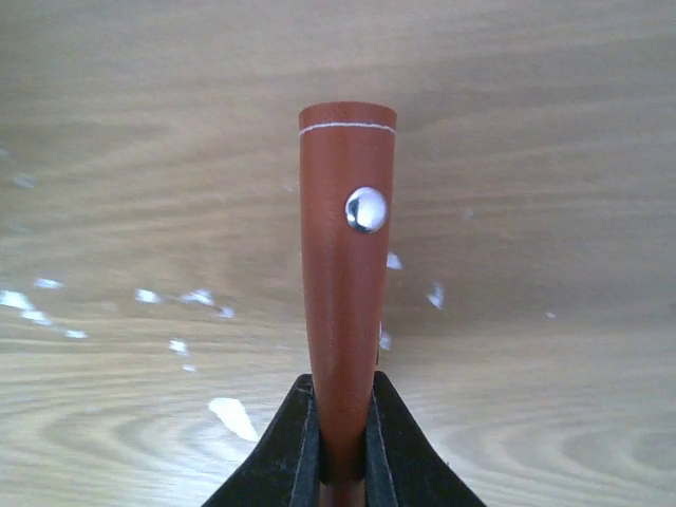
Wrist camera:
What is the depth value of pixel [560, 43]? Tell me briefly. The depth is 156 mm.
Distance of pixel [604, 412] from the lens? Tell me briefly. About 151 mm.
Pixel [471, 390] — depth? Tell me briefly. Roughly 158 mm.
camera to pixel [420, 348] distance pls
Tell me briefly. Looks like 161 mm.
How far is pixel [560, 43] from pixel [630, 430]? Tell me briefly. Around 147 mm.
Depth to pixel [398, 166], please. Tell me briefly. Its depth is about 164 mm.
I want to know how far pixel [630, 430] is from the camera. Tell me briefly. 149 mm from the camera.
